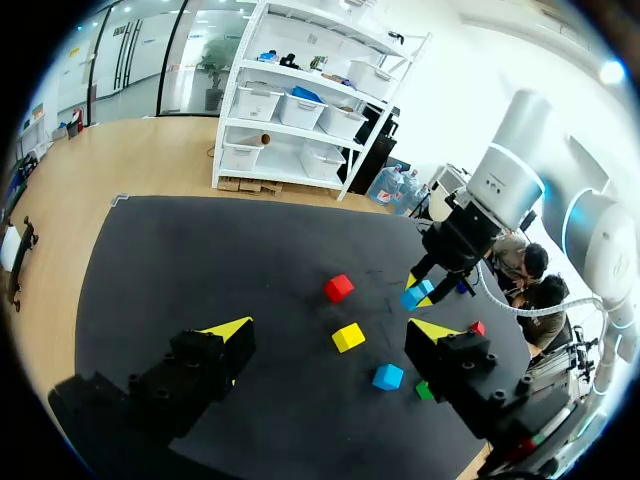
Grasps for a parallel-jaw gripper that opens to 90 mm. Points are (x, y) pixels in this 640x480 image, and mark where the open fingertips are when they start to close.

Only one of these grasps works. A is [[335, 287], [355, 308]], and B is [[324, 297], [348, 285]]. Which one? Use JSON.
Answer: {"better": "B", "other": "finger_hits_object"}

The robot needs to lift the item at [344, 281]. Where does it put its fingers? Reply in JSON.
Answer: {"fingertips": [[326, 280], [345, 302]]}

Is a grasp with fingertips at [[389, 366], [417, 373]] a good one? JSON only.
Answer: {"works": false, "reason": "finger_hits_object"}

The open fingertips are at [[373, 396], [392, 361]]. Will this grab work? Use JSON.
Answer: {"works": true}

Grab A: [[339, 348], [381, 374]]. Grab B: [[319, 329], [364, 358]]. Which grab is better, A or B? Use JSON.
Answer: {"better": "B", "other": "finger_hits_object"}

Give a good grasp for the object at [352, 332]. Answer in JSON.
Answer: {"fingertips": [[337, 324], [355, 354]]}

